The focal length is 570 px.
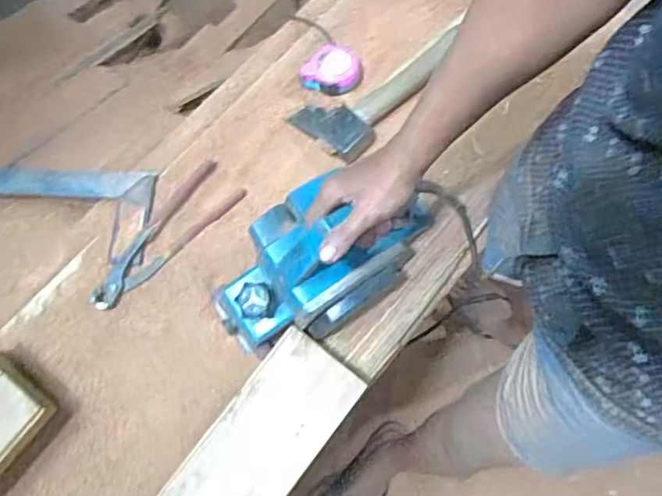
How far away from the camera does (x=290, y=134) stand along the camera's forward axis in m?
0.76

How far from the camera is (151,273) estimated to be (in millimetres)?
707

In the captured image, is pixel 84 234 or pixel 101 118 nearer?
pixel 84 234

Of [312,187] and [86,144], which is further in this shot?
[86,144]

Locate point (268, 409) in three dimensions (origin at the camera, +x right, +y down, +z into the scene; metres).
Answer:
(-0.069, 0.178, 0.633)

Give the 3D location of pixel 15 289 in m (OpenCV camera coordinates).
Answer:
(-0.400, 0.053, 0.720)

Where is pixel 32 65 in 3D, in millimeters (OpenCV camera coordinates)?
(-501, -307, 941)

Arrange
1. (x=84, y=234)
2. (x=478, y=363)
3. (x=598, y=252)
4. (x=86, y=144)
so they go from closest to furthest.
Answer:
1. (x=598, y=252)
2. (x=84, y=234)
3. (x=86, y=144)
4. (x=478, y=363)

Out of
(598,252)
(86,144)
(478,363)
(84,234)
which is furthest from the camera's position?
(478,363)

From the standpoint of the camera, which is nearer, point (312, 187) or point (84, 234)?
point (312, 187)

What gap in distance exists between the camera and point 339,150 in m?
0.72

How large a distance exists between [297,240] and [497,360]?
880 mm

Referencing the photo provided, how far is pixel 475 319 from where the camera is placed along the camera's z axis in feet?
4.38

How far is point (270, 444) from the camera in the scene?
0.63 meters

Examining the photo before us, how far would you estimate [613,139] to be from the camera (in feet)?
1.22

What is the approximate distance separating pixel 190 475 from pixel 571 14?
572 millimetres

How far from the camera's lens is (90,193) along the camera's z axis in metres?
0.75

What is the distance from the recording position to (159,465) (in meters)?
0.65

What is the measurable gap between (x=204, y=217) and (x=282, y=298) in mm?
163

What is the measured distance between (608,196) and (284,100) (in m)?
0.50

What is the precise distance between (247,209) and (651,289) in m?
0.50

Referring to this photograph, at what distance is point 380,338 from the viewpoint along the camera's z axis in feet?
2.27

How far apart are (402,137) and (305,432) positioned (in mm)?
333
